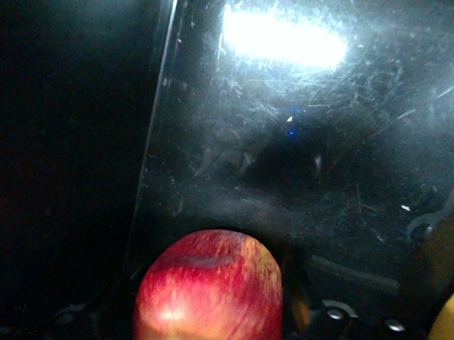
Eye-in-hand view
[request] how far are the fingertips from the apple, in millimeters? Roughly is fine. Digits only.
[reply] 64
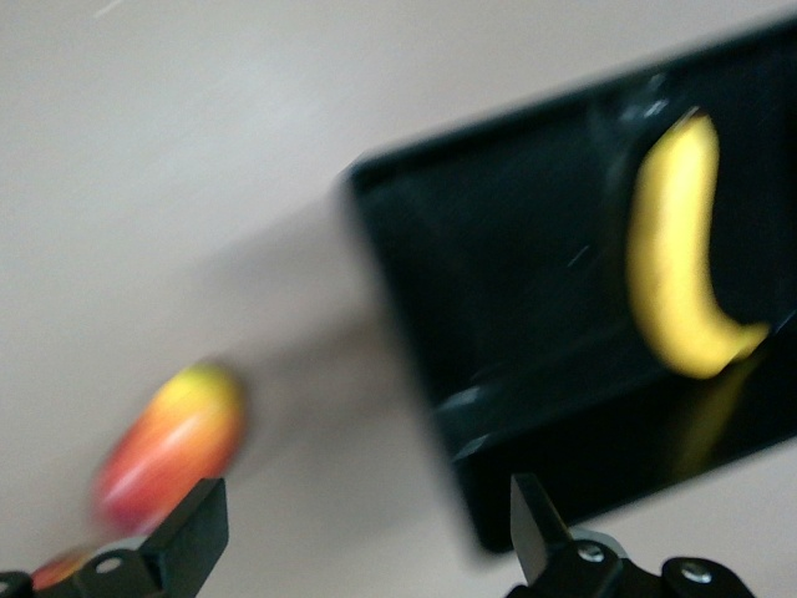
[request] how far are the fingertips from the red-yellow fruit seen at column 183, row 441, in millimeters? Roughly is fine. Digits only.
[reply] 175
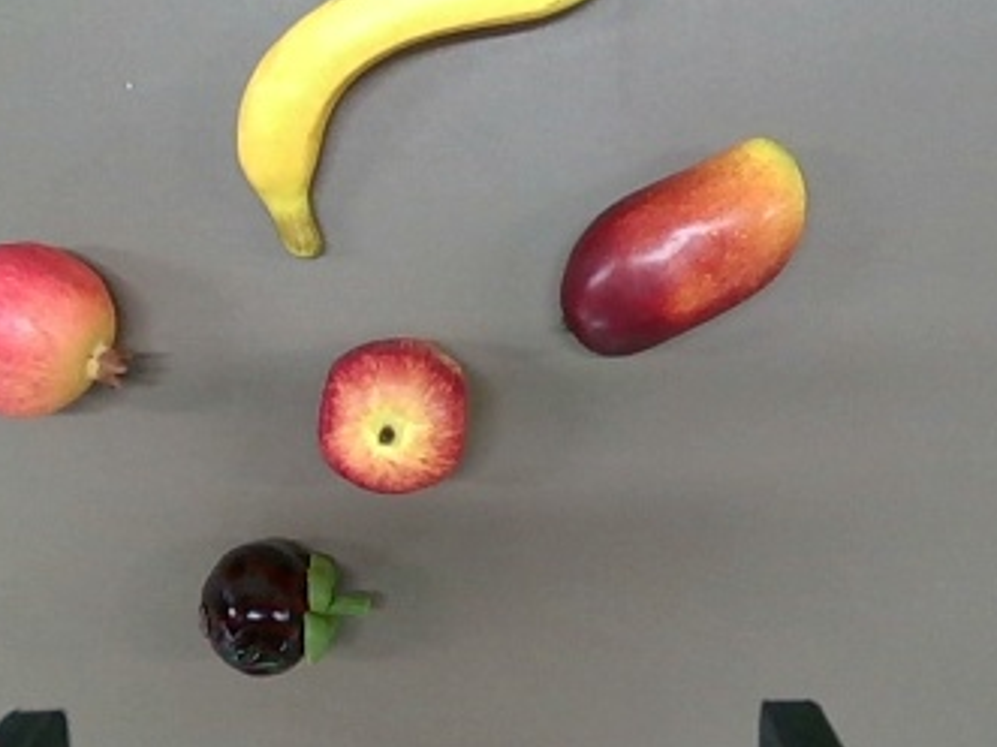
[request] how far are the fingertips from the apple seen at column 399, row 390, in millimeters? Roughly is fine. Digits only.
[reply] 339
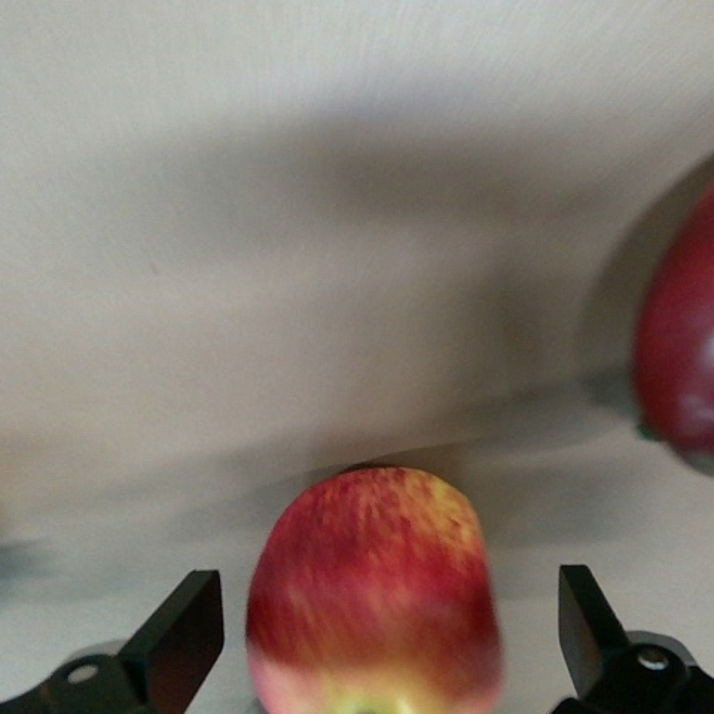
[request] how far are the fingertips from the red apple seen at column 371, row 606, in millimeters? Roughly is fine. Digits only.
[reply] 37
